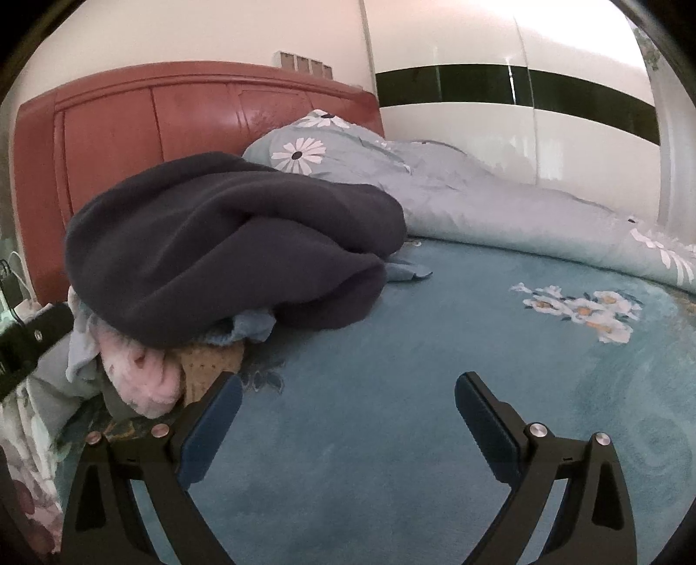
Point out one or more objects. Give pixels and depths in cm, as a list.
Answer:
- light blue quilt (500, 209): 47.2 cm

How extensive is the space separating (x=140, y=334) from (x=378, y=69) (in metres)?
2.076

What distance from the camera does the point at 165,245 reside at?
7.52 inches

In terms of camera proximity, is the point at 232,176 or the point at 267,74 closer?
the point at 232,176

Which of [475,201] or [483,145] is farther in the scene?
[483,145]

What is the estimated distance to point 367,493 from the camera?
0.120m

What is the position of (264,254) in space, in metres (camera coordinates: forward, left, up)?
(0.218, 0.069, 0.037)

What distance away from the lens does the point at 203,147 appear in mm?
558

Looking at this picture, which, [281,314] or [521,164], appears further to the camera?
[521,164]

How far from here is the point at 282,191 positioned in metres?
0.239

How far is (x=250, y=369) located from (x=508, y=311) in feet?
0.928

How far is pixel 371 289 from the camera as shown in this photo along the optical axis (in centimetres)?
31.0

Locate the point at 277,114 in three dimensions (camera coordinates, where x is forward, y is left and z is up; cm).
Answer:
(73.5, 23.6, 63.0)

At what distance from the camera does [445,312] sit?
0.934 feet

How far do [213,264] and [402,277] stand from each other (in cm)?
24.5

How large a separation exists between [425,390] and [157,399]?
0.701 ft

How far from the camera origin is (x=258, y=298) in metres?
0.211

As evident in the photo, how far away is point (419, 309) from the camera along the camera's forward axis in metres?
0.294
